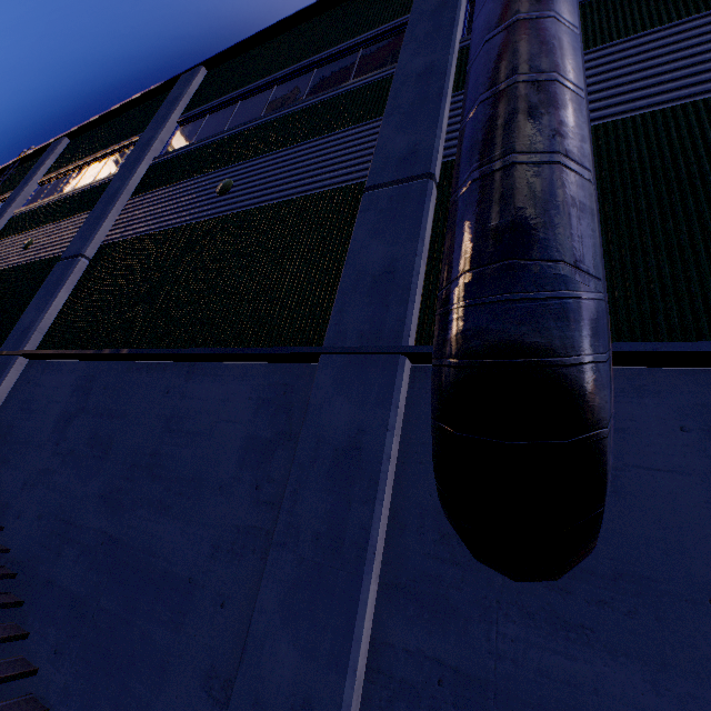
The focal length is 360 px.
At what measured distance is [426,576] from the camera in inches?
108

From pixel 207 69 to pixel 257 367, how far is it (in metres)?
11.7

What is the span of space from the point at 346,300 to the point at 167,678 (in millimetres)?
3969

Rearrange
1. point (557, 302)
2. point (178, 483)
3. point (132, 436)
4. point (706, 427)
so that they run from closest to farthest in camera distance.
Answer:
1. point (557, 302)
2. point (706, 427)
3. point (178, 483)
4. point (132, 436)

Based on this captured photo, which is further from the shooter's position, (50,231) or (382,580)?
(50,231)

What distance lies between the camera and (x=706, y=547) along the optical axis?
7.23 feet

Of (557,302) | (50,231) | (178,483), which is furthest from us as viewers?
(50,231)

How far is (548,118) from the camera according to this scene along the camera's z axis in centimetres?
230

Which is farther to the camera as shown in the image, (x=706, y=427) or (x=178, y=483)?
(x=178, y=483)

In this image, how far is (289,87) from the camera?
830 cm

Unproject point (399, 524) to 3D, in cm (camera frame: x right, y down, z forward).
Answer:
(37, 142, 298)

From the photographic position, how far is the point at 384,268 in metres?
4.05

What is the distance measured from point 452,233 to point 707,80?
3.86m

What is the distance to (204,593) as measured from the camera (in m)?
3.41

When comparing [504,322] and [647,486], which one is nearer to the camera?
[504,322]

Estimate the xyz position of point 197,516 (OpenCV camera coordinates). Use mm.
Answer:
(-1712, 1736, 3844)

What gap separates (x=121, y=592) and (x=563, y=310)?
16.1 ft

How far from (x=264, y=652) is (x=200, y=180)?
8274mm

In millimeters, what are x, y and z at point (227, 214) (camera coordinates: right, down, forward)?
(-2359, -2583, 6535)

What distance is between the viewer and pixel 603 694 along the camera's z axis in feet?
6.90

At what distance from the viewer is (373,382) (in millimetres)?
3443

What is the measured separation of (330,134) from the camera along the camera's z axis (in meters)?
6.31

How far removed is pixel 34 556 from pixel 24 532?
51cm
